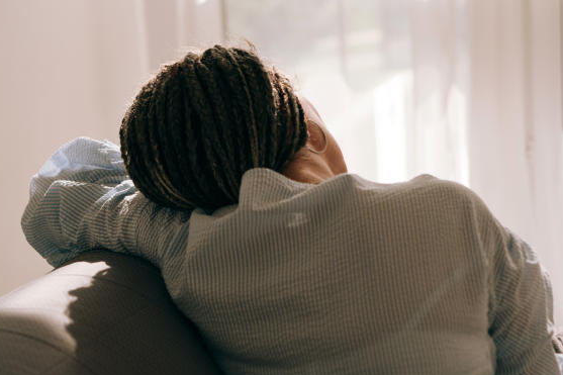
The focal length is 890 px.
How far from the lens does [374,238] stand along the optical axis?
0.91 metres

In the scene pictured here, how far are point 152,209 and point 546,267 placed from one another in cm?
128

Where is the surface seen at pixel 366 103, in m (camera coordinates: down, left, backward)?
(-0.21, -0.21, -2.20)

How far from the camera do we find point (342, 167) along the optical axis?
1.15 metres

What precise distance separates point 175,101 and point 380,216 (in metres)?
0.26

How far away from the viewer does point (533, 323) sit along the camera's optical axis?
1004 millimetres

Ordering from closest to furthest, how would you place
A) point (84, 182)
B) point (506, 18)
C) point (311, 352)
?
1. point (311, 352)
2. point (84, 182)
3. point (506, 18)

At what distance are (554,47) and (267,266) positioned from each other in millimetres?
1364

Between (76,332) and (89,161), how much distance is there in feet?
1.32

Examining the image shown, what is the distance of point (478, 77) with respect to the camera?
208 cm

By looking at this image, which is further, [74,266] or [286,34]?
[286,34]

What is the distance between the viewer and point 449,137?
6.93 feet

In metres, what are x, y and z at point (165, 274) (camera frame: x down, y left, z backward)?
(0.10, 0.13, -1.03)

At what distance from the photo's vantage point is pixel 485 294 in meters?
0.95

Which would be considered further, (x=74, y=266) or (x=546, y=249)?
(x=546, y=249)

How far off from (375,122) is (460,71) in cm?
24

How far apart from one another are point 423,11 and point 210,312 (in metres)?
1.31

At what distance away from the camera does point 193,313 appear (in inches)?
38.6

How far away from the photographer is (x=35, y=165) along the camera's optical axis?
6.52 ft

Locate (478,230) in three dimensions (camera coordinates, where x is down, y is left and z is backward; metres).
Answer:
(0.05, -0.21, -0.94)

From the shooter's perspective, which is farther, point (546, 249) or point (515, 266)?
point (546, 249)

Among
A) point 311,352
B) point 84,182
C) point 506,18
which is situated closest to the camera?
point 311,352

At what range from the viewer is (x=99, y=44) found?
7.42ft
